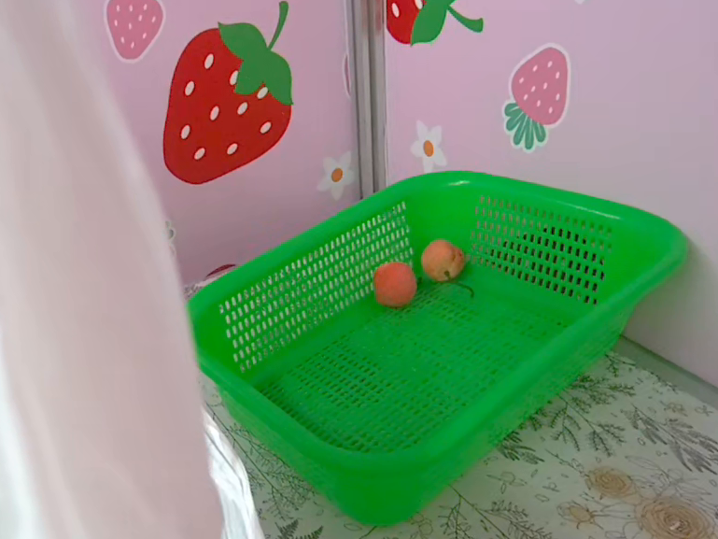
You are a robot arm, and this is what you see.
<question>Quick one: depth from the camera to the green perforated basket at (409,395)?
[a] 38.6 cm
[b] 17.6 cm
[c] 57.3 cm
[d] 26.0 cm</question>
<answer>[c]</answer>
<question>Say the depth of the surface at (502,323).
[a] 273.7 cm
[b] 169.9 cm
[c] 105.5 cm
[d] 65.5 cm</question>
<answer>[d]</answer>
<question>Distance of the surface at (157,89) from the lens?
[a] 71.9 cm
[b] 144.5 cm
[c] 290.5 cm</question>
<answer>[a]</answer>
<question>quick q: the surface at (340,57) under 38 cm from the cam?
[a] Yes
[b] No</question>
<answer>[b]</answer>
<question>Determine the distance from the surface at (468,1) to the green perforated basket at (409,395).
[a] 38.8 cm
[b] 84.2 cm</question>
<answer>[a]</answer>
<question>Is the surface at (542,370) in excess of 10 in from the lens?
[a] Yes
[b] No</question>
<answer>[a]</answer>
